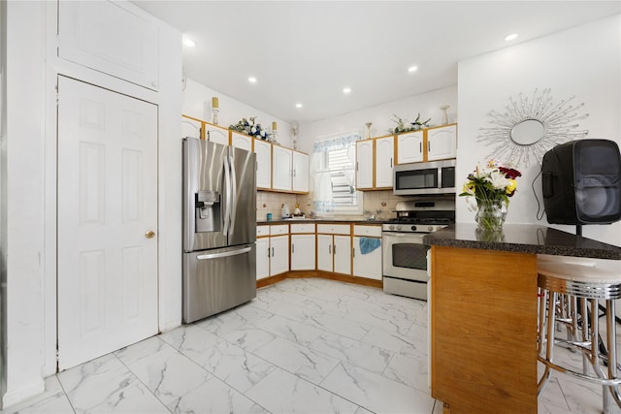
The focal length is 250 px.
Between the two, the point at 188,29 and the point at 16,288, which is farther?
the point at 188,29

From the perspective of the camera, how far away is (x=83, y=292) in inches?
67.6

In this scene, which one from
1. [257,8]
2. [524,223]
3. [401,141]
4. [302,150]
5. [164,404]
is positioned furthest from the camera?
[302,150]

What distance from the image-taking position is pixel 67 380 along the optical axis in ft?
5.04

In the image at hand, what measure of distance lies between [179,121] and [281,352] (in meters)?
2.16

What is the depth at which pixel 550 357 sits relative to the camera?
1.19 m

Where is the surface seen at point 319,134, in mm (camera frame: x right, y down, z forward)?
(173, -1368, 4645)

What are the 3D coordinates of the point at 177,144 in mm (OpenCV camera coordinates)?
(-1220, -568, 2260)

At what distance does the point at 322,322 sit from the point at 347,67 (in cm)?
285

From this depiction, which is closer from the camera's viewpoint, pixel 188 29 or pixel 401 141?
pixel 188 29

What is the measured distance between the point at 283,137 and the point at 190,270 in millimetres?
3148

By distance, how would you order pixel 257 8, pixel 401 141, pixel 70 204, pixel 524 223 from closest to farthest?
1. pixel 70 204
2. pixel 257 8
3. pixel 524 223
4. pixel 401 141

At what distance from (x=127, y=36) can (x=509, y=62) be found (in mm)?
3607

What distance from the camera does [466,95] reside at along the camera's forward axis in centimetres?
281

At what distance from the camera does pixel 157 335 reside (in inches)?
82.1

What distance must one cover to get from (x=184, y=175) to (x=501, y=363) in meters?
2.54

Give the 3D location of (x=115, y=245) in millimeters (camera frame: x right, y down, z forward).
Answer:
(-1472, 294, 1870)

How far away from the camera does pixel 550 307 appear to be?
1250 millimetres

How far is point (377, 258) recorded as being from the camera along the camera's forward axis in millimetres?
3346

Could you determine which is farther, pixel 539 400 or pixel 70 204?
pixel 70 204

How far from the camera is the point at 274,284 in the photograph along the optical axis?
141 inches

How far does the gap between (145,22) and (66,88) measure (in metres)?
0.89

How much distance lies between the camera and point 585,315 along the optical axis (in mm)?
1258
